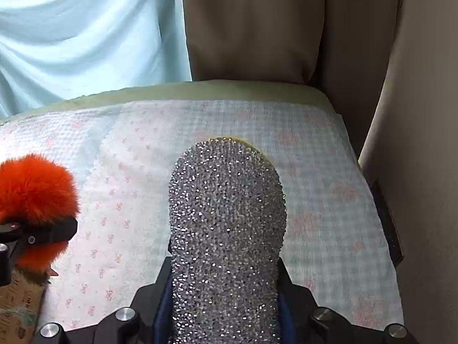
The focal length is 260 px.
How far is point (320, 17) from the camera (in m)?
0.49
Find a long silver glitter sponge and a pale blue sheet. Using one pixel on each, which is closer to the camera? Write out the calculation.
Long silver glitter sponge: at (225, 249), depth ≈ 9.4 cm
Pale blue sheet: at (73, 21), depth ≈ 68.3 cm
Compare the depths: 9.4 < 68.3
Closer to the camera: long silver glitter sponge
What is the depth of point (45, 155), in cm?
54.3
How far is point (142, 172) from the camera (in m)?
0.47
